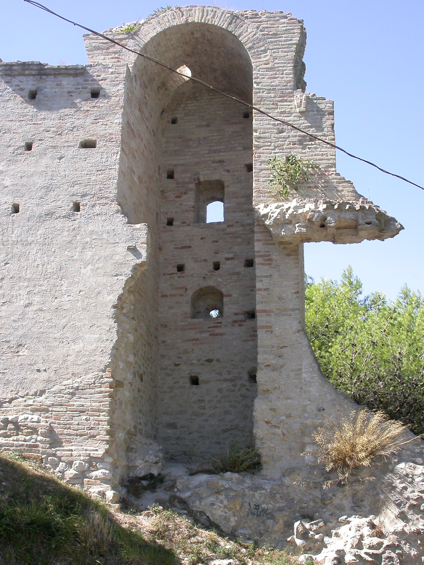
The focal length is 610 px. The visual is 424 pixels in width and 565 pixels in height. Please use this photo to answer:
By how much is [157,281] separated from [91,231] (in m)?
2.56

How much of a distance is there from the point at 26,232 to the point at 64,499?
163 inches

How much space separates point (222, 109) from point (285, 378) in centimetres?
665

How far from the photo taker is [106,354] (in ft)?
28.5

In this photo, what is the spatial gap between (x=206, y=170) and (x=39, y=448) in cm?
668

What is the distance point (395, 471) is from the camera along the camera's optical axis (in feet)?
26.8

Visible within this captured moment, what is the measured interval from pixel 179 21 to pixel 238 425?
739cm

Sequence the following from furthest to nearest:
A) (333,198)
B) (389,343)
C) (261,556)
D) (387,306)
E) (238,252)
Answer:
(387,306), (389,343), (238,252), (333,198), (261,556)

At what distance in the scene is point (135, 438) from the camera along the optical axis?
9.23 metres

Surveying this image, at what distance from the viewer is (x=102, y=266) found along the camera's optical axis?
30.3ft

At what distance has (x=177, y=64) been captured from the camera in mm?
12258

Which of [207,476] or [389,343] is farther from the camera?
[389,343]

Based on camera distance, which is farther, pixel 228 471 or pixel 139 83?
pixel 139 83

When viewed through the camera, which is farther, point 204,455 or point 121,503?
point 204,455

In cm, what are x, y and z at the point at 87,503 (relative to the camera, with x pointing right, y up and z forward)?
(-153, -273, 757)

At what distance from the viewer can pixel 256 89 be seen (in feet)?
35.3

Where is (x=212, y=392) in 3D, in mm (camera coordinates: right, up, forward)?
(2, -1942, 10859)

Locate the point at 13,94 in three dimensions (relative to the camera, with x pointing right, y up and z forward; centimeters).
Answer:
(-341, 323, 1056)

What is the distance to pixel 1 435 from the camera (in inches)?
332

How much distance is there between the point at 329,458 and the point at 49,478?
3.72 meters

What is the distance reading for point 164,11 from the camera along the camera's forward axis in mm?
11547

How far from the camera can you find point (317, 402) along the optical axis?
883 centimetres

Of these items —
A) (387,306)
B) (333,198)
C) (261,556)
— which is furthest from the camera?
(387,306)
